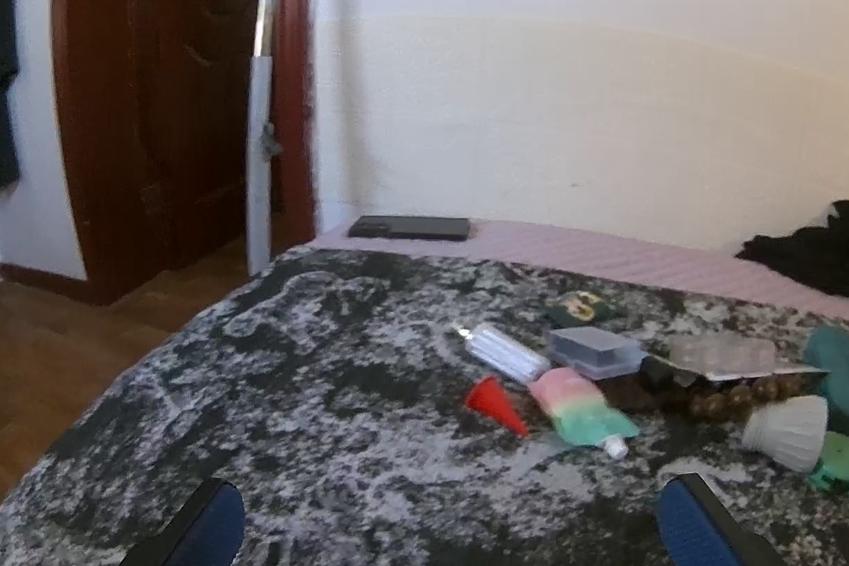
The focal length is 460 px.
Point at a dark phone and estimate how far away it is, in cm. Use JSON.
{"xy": [368, 227], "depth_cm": 68.4}
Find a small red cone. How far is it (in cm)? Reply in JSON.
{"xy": [487, 396], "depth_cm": 34.7}
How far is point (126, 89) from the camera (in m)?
1.15
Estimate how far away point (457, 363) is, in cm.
40.5
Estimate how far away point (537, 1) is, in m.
0.64
